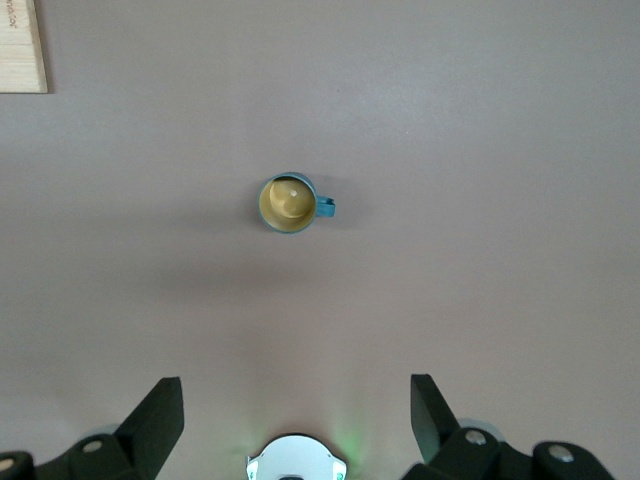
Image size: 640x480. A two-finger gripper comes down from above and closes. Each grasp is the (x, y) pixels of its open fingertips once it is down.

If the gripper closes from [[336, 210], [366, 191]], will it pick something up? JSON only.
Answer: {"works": false, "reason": "finger_hits_object"}

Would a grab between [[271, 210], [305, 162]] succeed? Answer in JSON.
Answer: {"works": false, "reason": "finger_hits_object"}

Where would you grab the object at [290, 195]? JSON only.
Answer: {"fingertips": [[288, 166], [318, 218]]}

